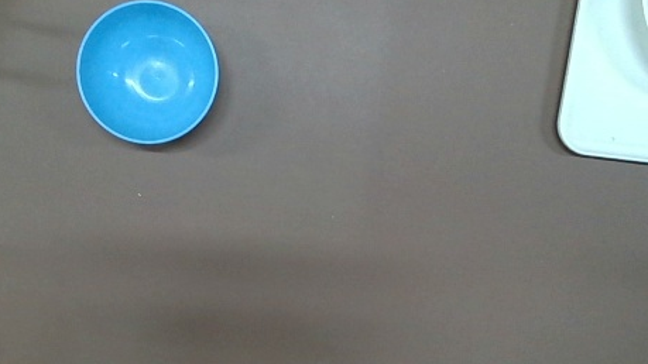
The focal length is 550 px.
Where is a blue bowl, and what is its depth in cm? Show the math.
Pixel: (146, 64)
Endpoints: (147, 0), (147, 143)
Span in the image = 143 − 0 = 143 px
Actual span ≈ 13.7 cm
Depth = focal length × actual span / span in the image = 550 × 13.7 / 143 = 52.7 cm
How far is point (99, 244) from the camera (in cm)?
58.9
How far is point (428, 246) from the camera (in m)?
0.591
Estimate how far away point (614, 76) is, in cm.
57.3
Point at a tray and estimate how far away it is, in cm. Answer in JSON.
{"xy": [628, 109], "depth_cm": 57.6}
